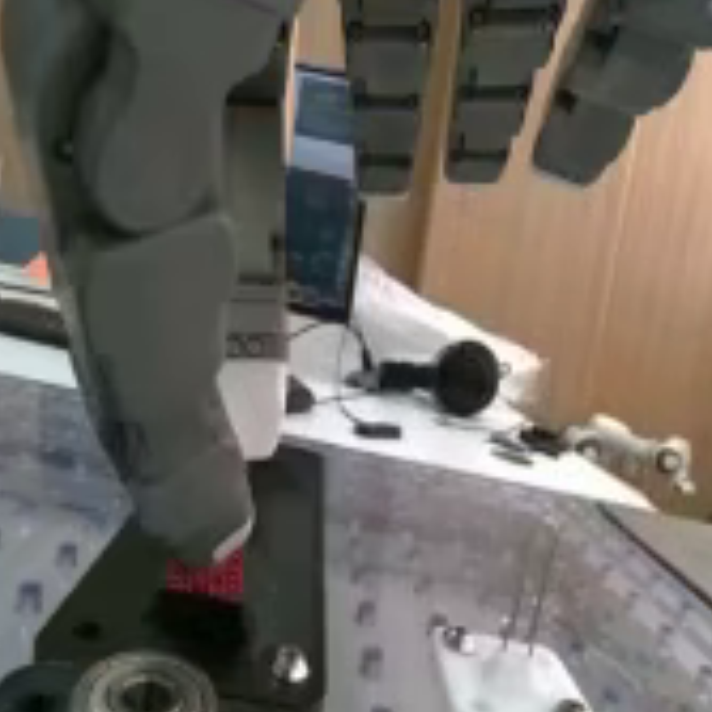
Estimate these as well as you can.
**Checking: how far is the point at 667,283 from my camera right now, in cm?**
I'd estimate 263.6 centimeters.

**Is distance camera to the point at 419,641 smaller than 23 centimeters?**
yes

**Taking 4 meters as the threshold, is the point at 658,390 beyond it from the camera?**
no

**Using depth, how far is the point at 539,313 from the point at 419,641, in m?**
It comes to 2.535 meters.

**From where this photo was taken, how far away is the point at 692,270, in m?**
The depth is 2.644 meters.

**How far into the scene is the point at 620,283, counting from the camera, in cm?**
Roughly 261.0 centimeters.

